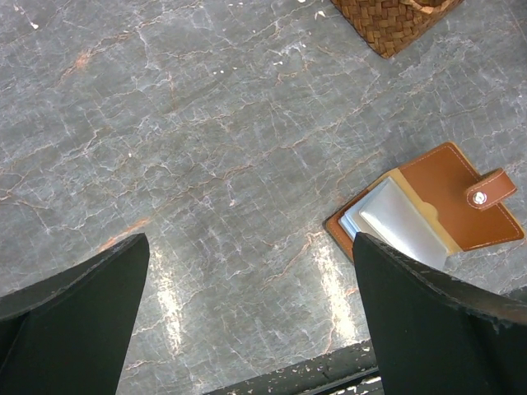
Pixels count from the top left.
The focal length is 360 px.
Query: remaining TCP advance to the woven basket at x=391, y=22 in centimeters? Round it. Leave out the unit.
Result: 25
Query: Which direction and how far sideways to align the fingertips with the woven basket in centimeters? Round it.
Result: 13 to the right
